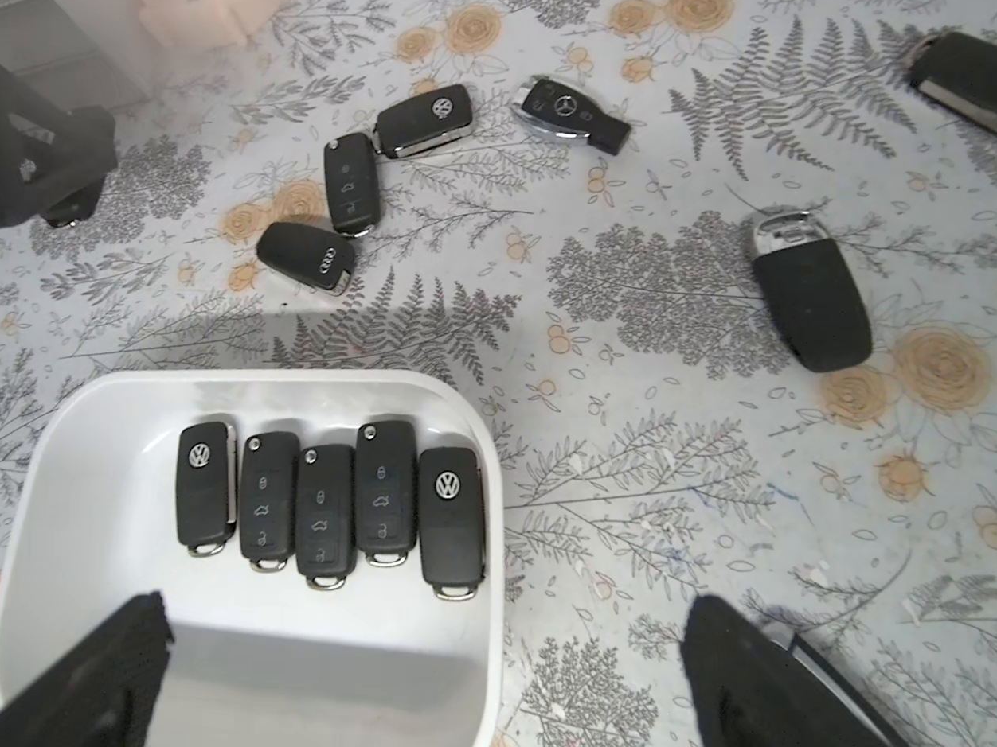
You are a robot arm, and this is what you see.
**Question:** Suppose a robot labels objects in order along a horizontal pass, and the black Audi key fob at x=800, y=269 gets an earlier label than the black car key at x=386, y=441. Did it start at the right or left?
(1) right
(2) left
**Answer:** (1) right

**Question:** Filling the blank in 'the black car key at x=386, y=441 is to the ___ of the black Audi key fob', which word makes it true, left or right?
(1) right
(2) left
**Answer:** (2) left

